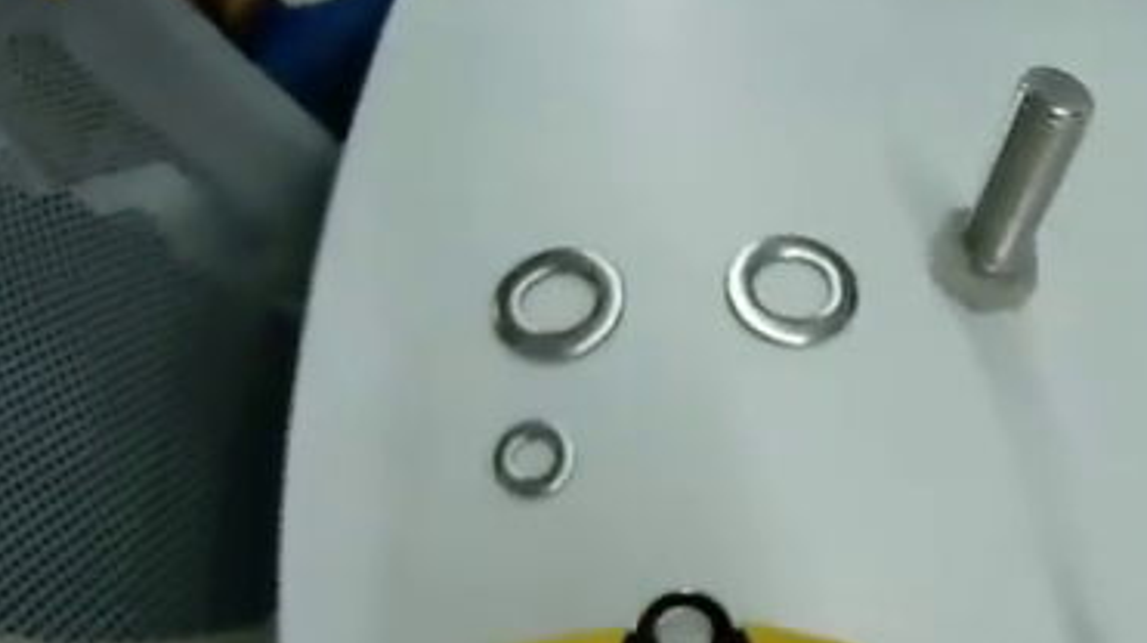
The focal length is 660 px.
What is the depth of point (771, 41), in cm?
24.5
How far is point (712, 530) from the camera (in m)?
0.141
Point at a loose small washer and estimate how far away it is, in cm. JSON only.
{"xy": [536, 459], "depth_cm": 15.3}
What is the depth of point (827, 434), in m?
0.151
